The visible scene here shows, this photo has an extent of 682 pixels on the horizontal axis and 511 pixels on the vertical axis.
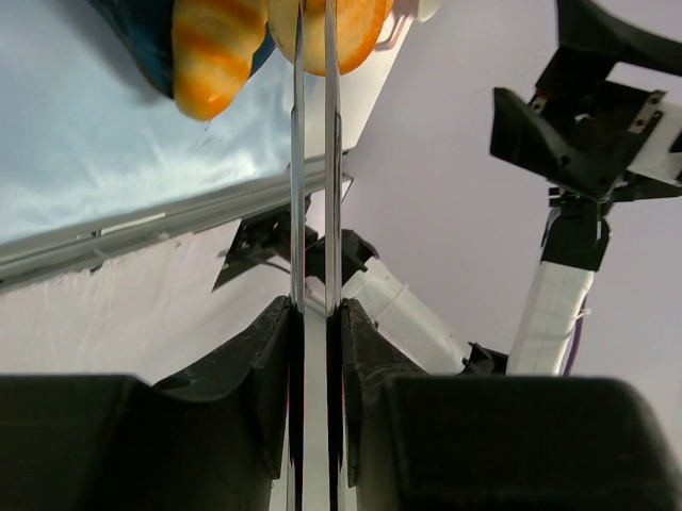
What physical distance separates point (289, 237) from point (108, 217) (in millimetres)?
331

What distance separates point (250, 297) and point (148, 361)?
0.241 m

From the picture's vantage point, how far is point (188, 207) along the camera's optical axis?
40.5cm

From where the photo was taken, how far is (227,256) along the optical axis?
1.820ft

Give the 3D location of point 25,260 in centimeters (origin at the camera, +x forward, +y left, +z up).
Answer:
(28.1, 20.9, -0.1)

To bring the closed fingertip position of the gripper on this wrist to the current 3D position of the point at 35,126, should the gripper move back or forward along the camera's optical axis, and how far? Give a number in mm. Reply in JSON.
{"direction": "forward", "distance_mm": 84}

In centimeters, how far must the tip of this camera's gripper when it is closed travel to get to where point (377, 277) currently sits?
43.7

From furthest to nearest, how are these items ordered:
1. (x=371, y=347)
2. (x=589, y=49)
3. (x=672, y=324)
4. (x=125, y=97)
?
(x=672, y=324), (x=589, y=49), (x=125, y=97), (x=371, y=347)

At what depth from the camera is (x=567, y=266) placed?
44.8 cm

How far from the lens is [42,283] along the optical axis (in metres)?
0.298

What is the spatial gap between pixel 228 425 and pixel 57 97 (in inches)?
9.81

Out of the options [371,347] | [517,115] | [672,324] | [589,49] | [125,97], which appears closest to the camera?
[371,347]

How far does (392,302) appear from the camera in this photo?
57.3cm

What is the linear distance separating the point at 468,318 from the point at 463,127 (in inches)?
15.34

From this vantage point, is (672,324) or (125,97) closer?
(125,97)

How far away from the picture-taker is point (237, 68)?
0.879 feet

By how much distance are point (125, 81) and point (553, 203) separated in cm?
40.3

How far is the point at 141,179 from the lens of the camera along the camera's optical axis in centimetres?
32.5

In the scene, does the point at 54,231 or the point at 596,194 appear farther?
the point at 596,194

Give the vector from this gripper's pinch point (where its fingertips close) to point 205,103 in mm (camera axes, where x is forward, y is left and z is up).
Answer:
(117, 77, 117)

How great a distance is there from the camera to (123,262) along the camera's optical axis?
0.367m

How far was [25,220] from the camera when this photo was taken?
255mm

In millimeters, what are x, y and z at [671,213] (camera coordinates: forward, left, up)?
(663, -543, 74)

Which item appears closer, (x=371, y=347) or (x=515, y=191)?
(x=371, y=347)

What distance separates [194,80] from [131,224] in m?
0.153

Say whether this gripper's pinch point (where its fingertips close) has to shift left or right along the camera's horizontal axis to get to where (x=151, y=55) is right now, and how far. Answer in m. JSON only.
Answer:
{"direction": "left", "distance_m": 0.100}

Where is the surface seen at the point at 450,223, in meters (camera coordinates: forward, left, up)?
(0.830, -0.232, 0.072)
